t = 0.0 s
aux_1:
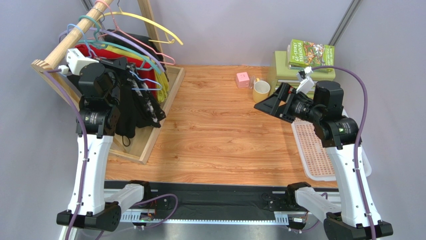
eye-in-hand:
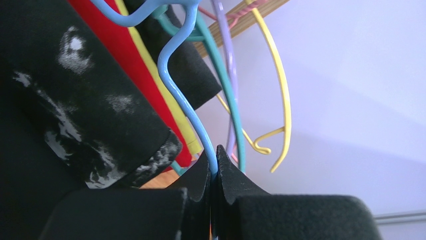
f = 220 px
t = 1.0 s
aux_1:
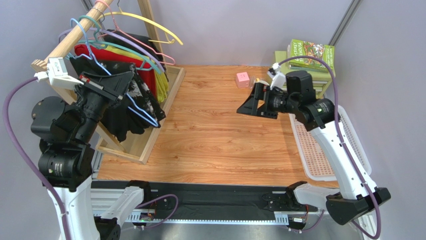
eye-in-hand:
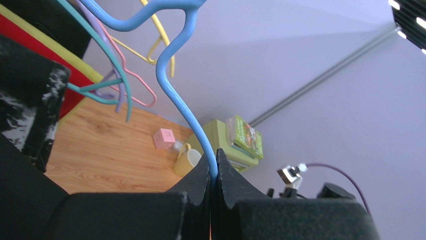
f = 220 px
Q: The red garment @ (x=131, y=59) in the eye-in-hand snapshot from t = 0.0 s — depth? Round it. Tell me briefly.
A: About 22 cm from the camera.
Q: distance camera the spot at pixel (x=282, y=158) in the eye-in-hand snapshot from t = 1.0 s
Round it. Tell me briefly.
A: Looks like 101 cm.
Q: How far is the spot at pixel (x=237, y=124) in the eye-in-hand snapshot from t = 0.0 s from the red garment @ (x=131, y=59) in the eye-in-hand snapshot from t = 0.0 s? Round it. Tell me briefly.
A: 13 cm or so.
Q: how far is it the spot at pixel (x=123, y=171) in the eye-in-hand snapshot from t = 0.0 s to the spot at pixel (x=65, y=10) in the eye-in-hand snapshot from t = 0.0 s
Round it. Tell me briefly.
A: Best guess: 14 cm.
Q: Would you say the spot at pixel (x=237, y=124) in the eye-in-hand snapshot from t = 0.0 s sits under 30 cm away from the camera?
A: yes
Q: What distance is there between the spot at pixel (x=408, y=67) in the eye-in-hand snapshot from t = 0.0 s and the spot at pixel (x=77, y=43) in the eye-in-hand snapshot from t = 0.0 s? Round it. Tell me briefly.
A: Estimated: 66 cm.
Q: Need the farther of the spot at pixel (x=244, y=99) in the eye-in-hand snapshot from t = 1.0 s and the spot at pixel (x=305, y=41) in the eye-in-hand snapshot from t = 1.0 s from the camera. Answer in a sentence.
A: The spot at pixel (x=244, y=99) in the eye-in-hand snapshot from t = 1.0 s is the more distant one.
